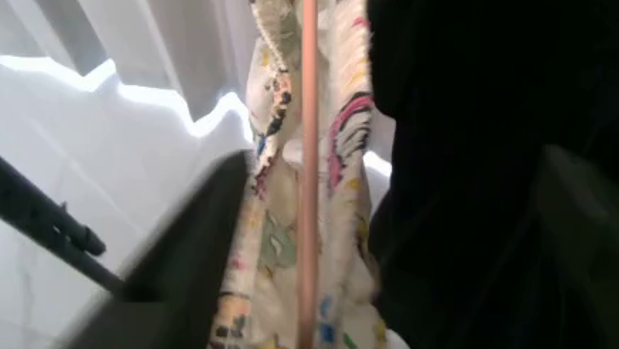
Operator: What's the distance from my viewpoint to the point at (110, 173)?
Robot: about 1.25 meters
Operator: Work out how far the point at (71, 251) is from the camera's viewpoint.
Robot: about 0.65 meters
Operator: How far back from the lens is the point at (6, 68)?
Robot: about 1.38 meters
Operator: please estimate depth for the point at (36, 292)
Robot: about 1.13 meters
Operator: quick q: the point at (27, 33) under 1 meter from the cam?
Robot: no
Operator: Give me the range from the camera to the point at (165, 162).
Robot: about 1.26 meters
